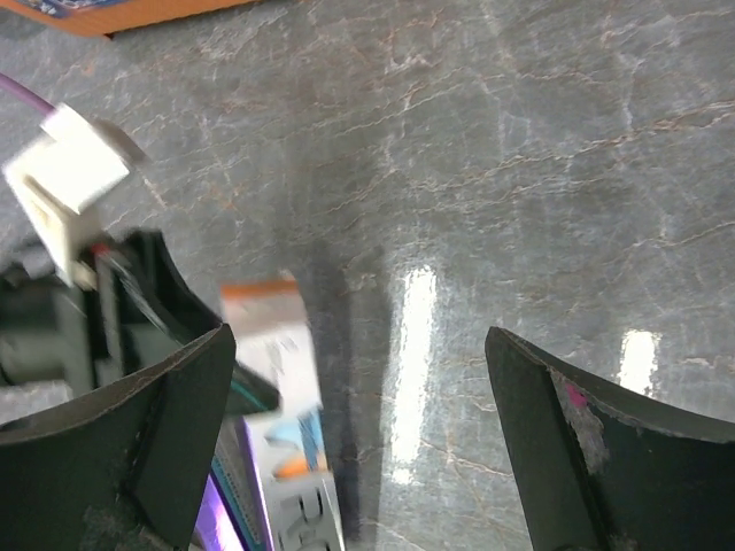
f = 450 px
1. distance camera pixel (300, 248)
approximately 35.2 centimetres
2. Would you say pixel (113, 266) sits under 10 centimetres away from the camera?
no
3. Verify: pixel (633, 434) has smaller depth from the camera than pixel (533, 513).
yes
